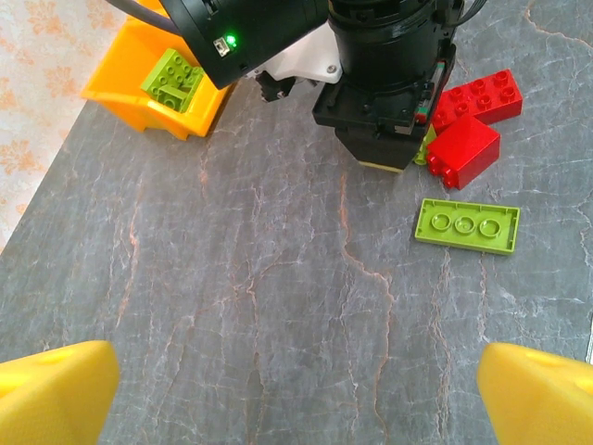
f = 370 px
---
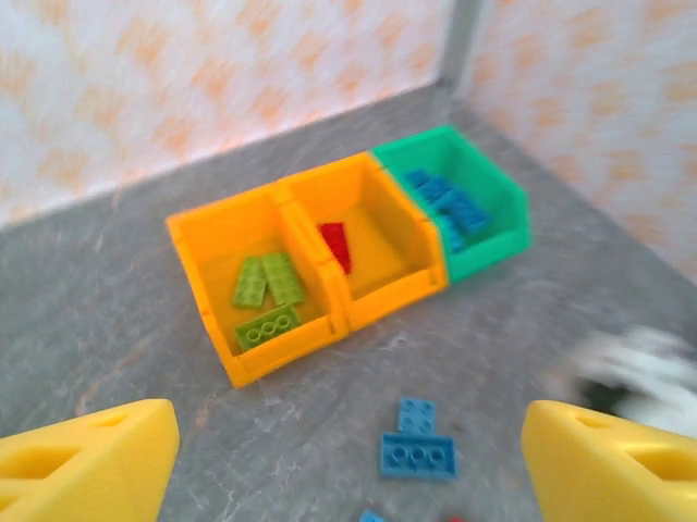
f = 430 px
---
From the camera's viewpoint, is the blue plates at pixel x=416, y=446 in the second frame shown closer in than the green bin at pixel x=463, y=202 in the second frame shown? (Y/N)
Y
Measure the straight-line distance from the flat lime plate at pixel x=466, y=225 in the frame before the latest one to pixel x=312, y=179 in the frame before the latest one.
about 5.6 inches
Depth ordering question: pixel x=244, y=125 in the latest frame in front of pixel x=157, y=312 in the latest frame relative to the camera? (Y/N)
N
